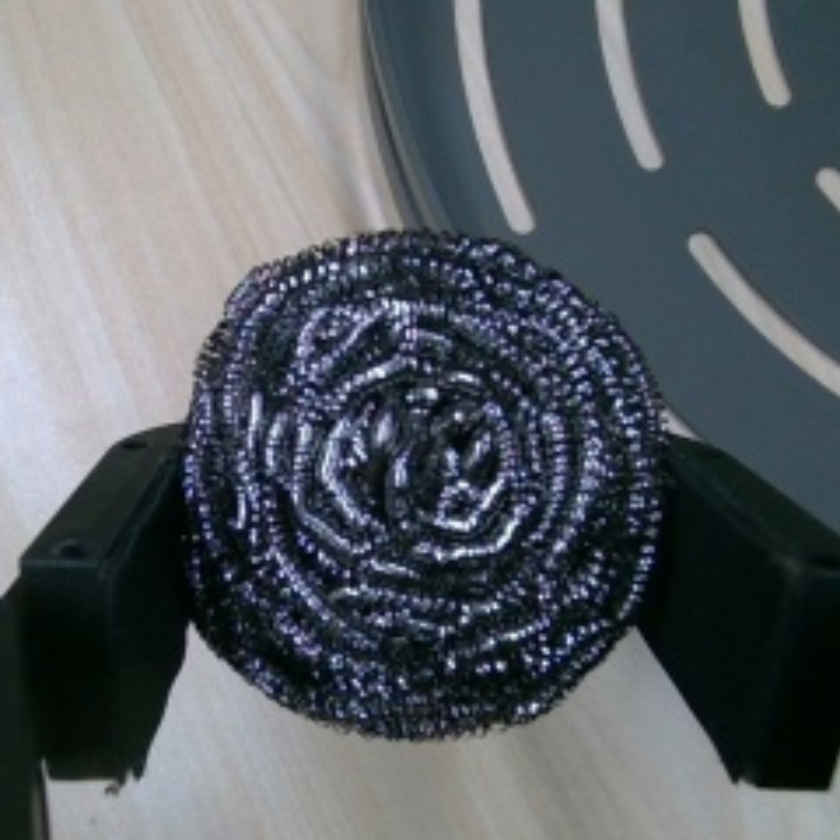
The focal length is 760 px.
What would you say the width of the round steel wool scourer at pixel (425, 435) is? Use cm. About 4.4cm.
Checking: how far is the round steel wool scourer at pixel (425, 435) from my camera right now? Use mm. About 67mm.
